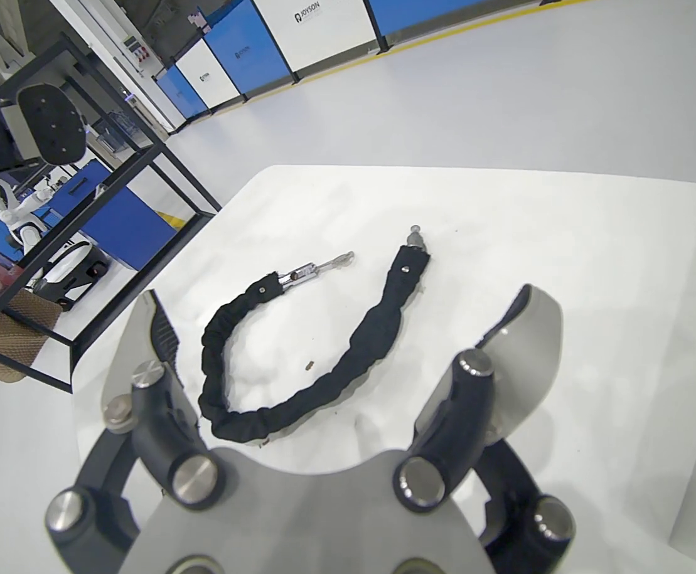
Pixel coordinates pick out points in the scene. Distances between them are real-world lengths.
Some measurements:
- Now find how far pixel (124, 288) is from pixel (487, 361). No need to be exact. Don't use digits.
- One hundred fifty-two centimetres
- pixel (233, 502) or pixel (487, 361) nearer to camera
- Pixel (233, 502)
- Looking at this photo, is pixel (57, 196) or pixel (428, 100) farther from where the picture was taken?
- Pixel (428, 100)
